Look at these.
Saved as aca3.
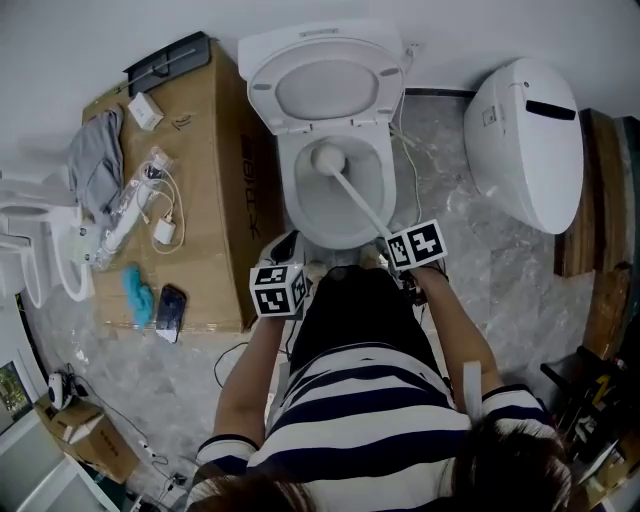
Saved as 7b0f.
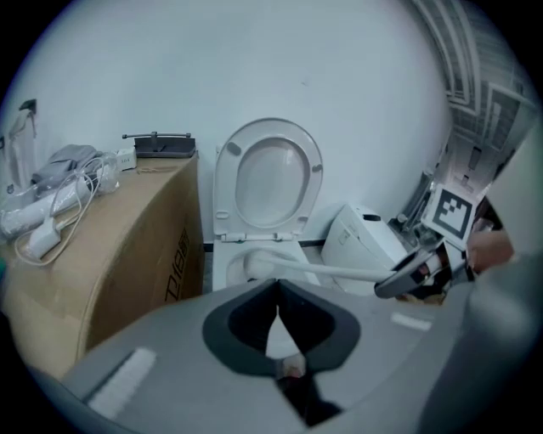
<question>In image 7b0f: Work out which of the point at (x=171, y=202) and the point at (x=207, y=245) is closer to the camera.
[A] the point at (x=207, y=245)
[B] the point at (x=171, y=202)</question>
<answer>[B]</answer>
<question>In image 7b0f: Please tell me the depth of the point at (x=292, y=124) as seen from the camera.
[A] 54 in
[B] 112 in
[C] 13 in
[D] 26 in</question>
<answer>[C]</answer>
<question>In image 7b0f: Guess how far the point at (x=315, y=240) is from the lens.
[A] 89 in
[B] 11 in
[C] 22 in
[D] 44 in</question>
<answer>[D]</answer>
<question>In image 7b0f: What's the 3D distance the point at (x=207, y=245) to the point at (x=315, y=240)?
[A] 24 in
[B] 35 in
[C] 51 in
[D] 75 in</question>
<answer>[B]</answer>
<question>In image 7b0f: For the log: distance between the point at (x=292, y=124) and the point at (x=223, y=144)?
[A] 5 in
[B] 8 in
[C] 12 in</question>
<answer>[B]</answer>
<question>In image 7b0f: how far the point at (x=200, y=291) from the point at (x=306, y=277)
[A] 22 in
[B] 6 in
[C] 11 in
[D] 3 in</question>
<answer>[A]</answer>
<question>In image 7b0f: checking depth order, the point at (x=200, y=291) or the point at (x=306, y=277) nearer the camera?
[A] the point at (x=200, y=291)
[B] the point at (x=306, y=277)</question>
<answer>[B]</answer>
